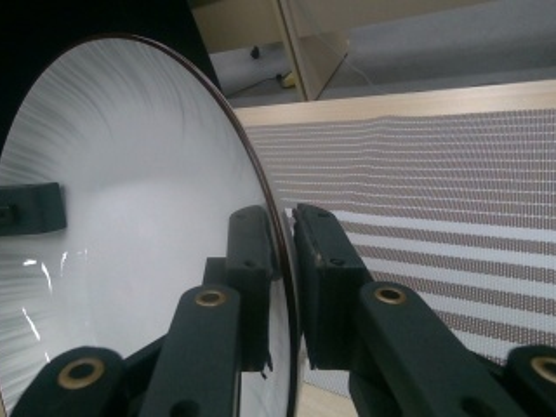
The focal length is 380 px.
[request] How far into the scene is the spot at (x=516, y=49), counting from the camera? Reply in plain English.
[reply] I'd estimate 1752 millimeters.
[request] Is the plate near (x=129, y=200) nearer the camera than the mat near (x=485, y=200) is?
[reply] yes
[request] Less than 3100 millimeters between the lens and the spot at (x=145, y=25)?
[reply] yes
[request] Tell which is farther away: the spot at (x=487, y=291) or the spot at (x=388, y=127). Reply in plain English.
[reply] That's the spot at (x=388, y=127).
